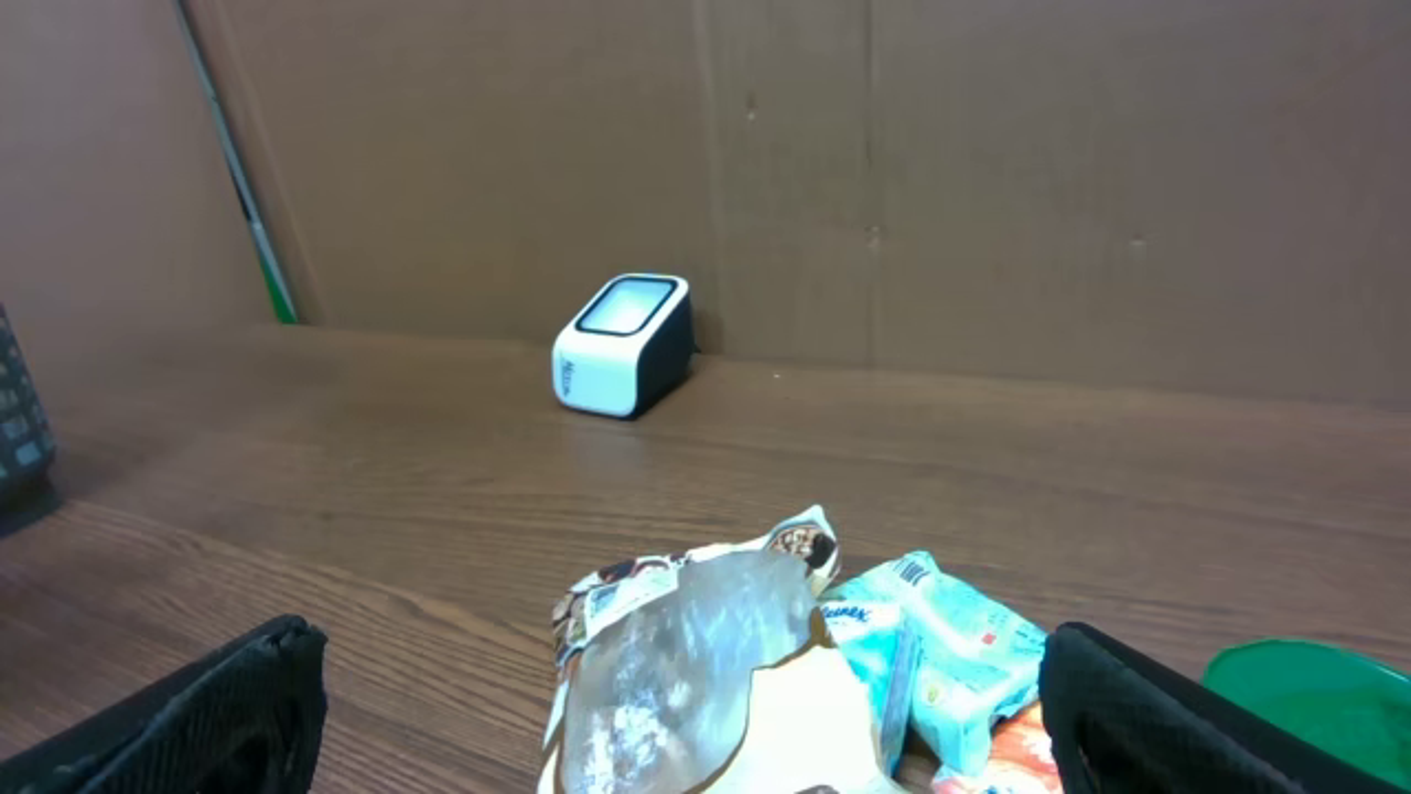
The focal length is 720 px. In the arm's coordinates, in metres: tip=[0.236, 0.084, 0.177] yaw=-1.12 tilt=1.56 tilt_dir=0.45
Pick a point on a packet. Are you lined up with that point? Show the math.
Packet: at (982, 647)
Going straight down, the gripper lands: below the picture
Offset right in the picture ≈ 0.105 m
Offset up in the picture ≈ 0.158 m
Picture right, in the arm's axes = (cos(yaw), sin(yaw)) = (cos(-1.12), sin(-1.12)) = (0.436, -0.900)
Picture up, in the arm's axes = (-sin(yaw), cos(yaw)) = (0.900, 0.436)
Move = offset right × picture right + offset up × picture up = 0.105 × (0.436, -0.900) + 0.158 × (0.900, 0.436) = (0.188, -0.026) m
Goal = tip + move = (0.236, 0.084) + (0.188, -0.026) = (0.424, 0.058) m
Length of the move = √(0.188² + (-0.026)²) = 0.190 m
Lined up (within 0.02 m)? 0.190 ≥ 0.02, so no
